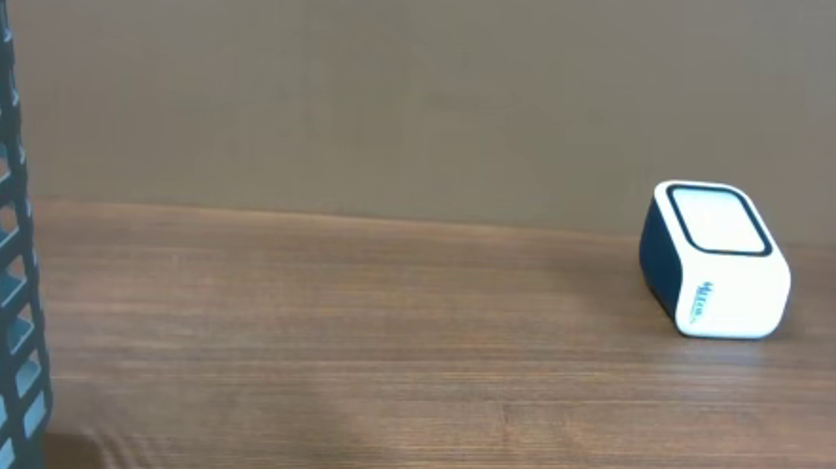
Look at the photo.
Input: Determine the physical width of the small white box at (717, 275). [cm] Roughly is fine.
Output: About 11 cm.
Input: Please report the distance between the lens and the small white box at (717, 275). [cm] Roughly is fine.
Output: About 46 cm.
